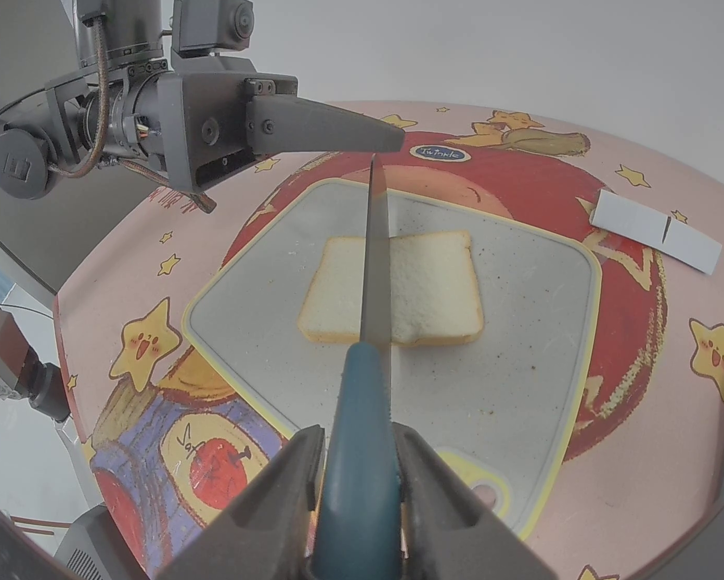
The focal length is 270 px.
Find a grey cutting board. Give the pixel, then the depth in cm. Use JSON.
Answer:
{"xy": [526, 360], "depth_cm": 12.5}

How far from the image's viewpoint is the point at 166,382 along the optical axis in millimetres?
162

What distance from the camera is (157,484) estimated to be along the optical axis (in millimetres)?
118

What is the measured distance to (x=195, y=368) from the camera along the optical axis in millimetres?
164

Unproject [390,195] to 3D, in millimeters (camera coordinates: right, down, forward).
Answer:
(25, -83, 228)

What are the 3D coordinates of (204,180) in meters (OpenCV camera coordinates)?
(-0.069, -0.048, 0.103)

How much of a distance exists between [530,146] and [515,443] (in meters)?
0.297

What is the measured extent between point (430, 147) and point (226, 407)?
0.308 metres

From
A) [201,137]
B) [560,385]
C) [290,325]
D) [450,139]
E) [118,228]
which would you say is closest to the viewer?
[201,137]

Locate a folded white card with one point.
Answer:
[655,229]

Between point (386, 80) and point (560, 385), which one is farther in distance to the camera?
point (386, 80)

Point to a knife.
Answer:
[374, 256]

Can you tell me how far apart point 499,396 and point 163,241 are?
36.2 cm

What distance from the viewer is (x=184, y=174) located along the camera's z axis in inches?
3.71

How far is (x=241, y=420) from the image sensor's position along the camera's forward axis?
0.138 meters

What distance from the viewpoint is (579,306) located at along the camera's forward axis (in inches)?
5.29

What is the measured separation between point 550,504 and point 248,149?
22.2cm

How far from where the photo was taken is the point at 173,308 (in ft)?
0.668

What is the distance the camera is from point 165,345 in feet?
0.595

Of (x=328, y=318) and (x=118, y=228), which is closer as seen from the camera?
(x=328, y=318)
